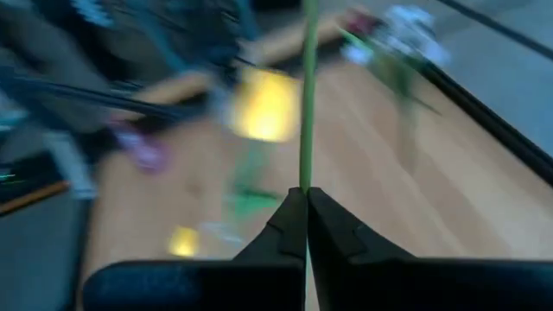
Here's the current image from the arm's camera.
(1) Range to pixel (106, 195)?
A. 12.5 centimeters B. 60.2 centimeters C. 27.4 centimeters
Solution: B
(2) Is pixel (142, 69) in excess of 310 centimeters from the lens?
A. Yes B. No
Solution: B
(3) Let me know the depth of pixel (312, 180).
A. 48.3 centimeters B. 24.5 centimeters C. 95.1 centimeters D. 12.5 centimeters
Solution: A
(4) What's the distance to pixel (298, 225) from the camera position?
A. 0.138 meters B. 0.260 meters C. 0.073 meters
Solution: C
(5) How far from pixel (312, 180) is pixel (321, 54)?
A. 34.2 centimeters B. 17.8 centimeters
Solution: A
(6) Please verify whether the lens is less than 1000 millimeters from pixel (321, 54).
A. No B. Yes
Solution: B
